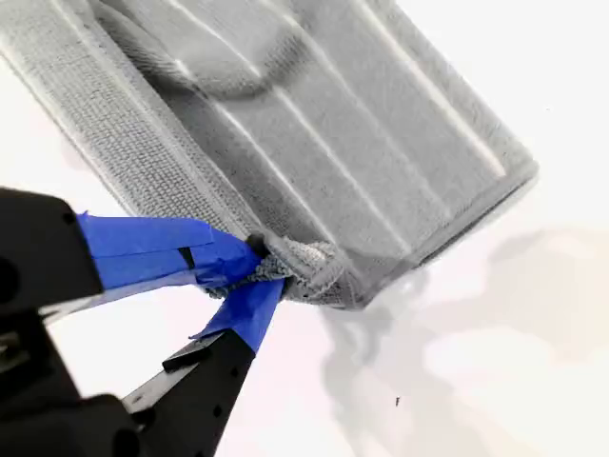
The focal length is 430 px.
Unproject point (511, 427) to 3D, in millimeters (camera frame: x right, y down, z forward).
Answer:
(87, 86, 185)

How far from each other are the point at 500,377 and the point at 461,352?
1.8 cm

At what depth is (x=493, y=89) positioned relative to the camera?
0.170m

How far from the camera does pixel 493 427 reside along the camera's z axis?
0.188m

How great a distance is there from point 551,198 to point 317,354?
126 mm

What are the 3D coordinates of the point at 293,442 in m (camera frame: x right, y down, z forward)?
(-0.007, 0.110, 0.222)

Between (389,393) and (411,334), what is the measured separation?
0.103 ft

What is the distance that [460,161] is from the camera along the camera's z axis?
0.589 ft

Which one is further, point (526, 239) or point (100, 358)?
point (100, 358)

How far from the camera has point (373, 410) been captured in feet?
0.679

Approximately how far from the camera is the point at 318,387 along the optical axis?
21.6cm

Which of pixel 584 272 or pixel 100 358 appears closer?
pixel 584 272

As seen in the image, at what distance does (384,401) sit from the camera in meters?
0.204

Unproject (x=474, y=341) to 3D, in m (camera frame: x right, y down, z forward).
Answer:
(0.072, 0.049, 0.187)

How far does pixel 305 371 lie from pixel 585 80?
6.83 inches

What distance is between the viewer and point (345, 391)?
211mm

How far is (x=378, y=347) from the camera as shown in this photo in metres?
0.202

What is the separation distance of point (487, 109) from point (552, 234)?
0.058 metres

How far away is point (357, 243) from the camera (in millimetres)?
190

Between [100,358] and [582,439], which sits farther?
[100,358]
